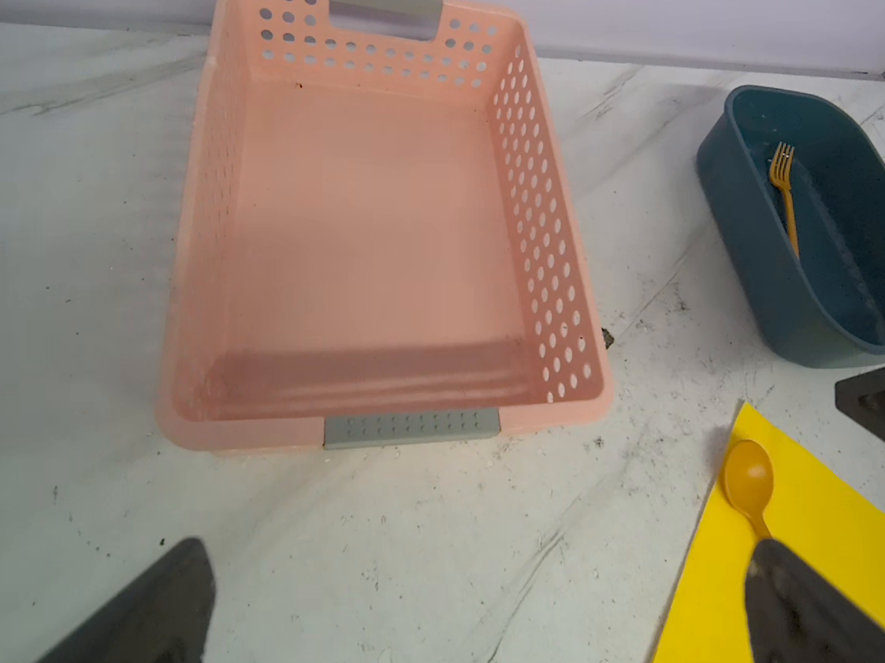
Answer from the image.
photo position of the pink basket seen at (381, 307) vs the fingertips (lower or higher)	higher
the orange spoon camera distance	35.6cm
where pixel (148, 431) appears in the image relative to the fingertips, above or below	above
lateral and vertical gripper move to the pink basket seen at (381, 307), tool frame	6.5cm to the left; 8.9cm down
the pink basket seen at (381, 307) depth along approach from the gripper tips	24.0cm
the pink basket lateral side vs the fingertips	left
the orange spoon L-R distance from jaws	17.9cm to the right
